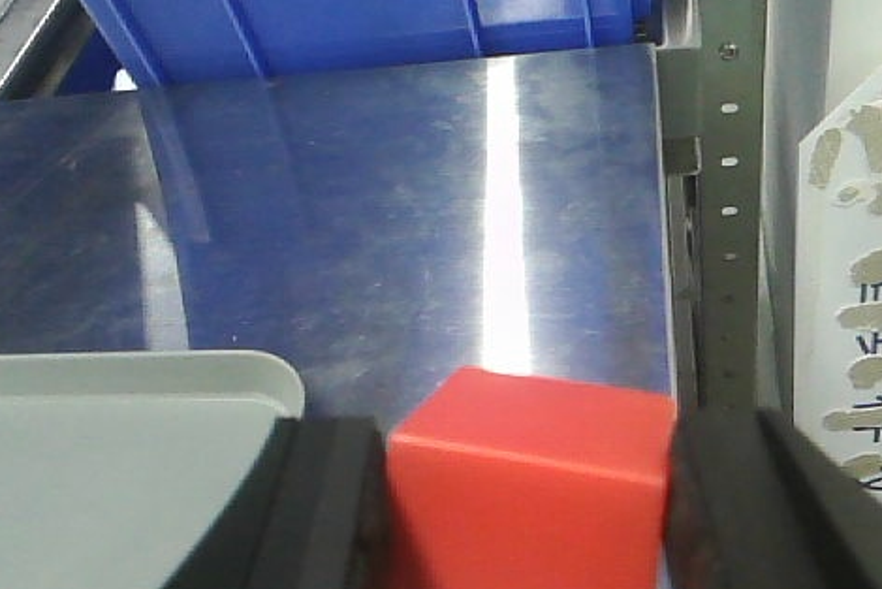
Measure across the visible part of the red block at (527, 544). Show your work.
Actual size ≈ 3.0 cm
Edges: (394, 530), (656, 559)
Size in the image = √((656 - 394)² + (559 - 530)²) = 264 px
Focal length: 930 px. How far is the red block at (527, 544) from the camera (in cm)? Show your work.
Distance from the camera = focal length × actual size / size in the image = 930 × 3.0 / 264 = 10.6 cm
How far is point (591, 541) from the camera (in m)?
0.105
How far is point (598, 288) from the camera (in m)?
0.371
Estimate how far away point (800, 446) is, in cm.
10.1
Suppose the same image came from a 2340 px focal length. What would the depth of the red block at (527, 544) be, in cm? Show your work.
Distance from the camera = focal length × actual size / size in the image = 2340 × 3.0 / 264 = 26.6 cm
